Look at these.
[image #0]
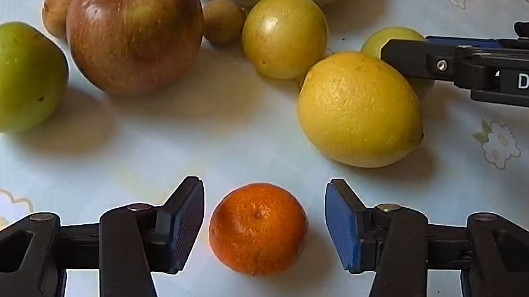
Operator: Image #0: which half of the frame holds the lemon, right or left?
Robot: right
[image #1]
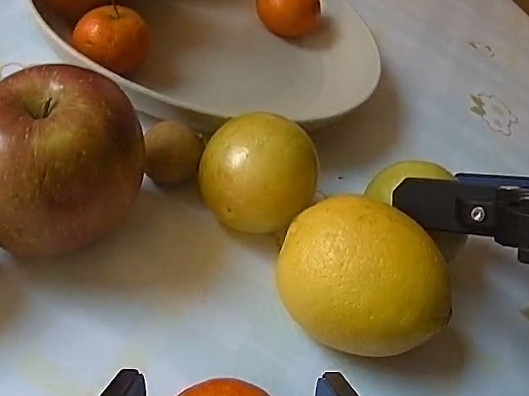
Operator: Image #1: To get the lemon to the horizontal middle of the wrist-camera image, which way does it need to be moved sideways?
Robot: left
